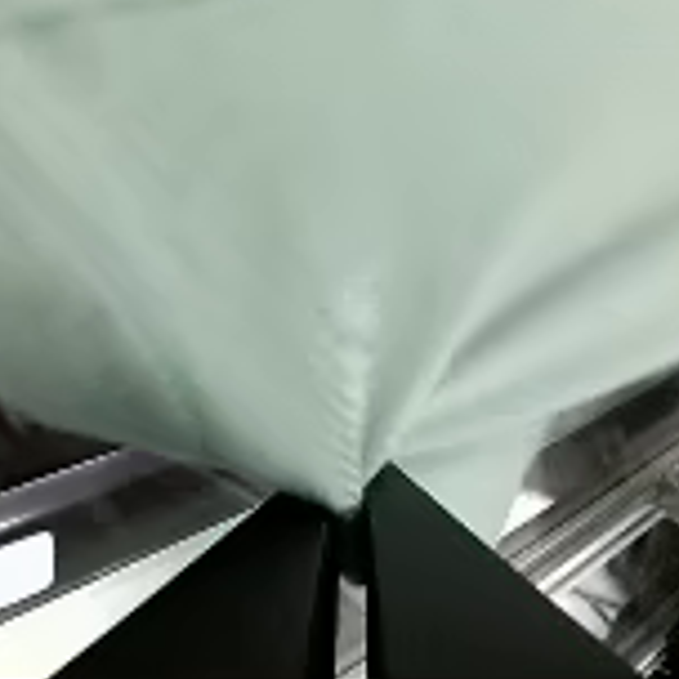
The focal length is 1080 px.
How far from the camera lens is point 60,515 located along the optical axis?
0.27 metres

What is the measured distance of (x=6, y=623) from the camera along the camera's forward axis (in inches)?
10.61

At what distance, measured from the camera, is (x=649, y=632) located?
661 mm

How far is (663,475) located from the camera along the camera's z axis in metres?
0.57

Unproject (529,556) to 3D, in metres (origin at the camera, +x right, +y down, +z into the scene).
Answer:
(0.087, 0.099, 0.491)

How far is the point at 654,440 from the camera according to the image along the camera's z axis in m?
0.58

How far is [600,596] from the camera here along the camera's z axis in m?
0.59

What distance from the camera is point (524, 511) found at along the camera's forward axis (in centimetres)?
48.6

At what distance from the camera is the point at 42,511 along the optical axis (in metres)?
0.27

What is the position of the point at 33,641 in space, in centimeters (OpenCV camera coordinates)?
(-7.8, 7.7, 27.7)

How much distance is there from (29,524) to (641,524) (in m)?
0.36

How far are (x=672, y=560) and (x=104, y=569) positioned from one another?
1.465 ft

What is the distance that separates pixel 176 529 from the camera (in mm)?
302

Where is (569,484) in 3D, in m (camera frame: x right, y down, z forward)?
(0.111, 0.070, 0.520)

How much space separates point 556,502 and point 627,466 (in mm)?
69
